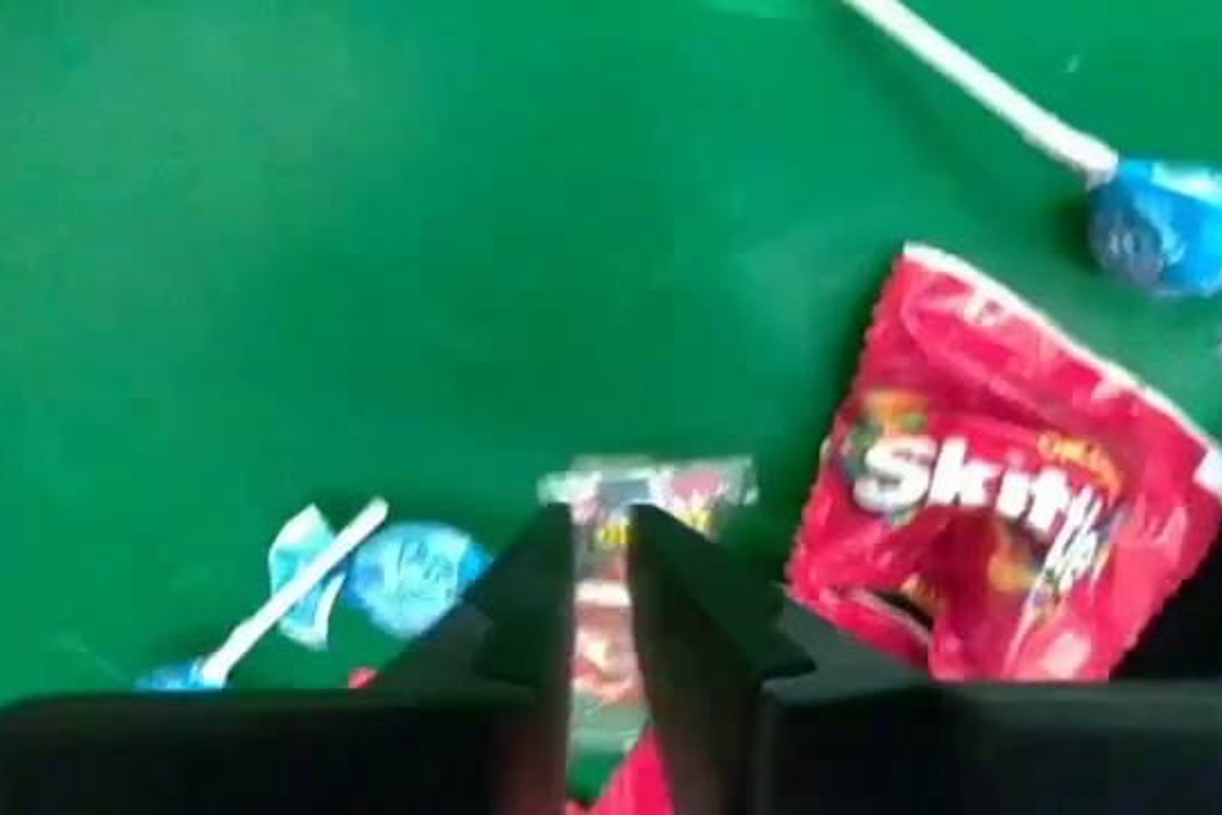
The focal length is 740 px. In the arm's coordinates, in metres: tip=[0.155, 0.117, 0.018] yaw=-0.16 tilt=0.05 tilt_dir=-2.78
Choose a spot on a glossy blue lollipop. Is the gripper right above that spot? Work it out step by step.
Glossy blue lollipop: at (1171, 222)
Where the gripper would land: (605, 452)
Offset right in the picture ≈ 0.084 m
Offset up in the picture ≈ 0.043 m
Picture right, in the arm's axes = (cos(yaw), sin(yaw)) = (cos(-0.16), sin(-0.16)) = (0.987, -0.159)
Picture up, in the arm's axes = (-sin(yaw), cos(yaw)) = (0.159, 0.987)
Move = offset right × picture right + offset up × picture up = 0.084 × (0.987, -0.159) + 0.043 × (0.159, 0.987) = (0.090, 0.029) m
Goal = tip + move = (0.155, 0.117) + (0.090, 0.029) = (0.245, 0.146) m
Distance to move = √(0.090² + 0.029²) = 0.095 m
Lined up (within 0.02 m)? 0.095 ≥ 0.02, so no
